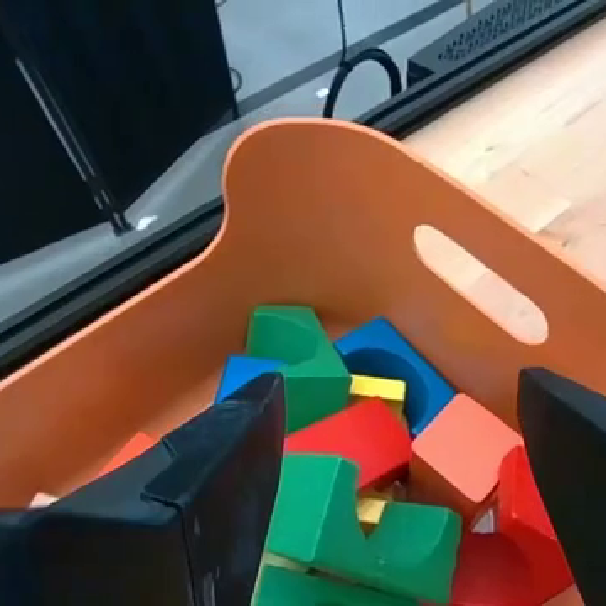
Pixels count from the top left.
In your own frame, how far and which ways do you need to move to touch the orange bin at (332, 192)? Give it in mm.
left by 16 mm, up by 25 mm, forward by 120 mm
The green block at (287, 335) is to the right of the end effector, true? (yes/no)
no
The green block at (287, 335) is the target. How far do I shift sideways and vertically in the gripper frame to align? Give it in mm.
left by 37 mm, down by 38 mm
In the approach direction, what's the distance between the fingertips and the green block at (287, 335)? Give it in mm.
around 126 mm
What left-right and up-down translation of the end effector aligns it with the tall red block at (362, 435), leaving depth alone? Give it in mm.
left by 4 mm, down by 59 mm
